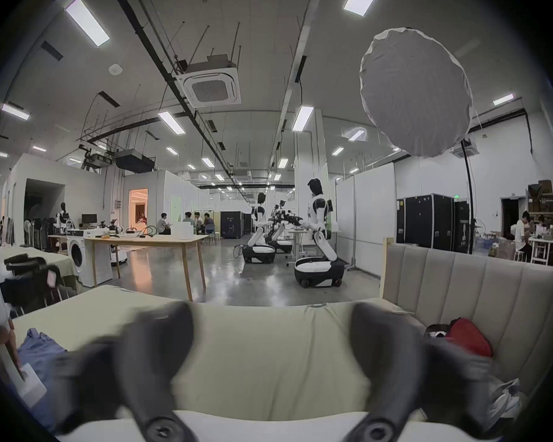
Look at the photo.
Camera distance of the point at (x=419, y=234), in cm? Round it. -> 306 cm
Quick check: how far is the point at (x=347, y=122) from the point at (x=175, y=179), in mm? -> 7794 mm
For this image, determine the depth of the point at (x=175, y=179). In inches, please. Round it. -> 264 in
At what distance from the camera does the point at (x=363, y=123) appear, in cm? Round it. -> 618 cm
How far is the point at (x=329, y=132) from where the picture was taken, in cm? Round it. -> 694 cm
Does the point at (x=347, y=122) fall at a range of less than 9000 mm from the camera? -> yep
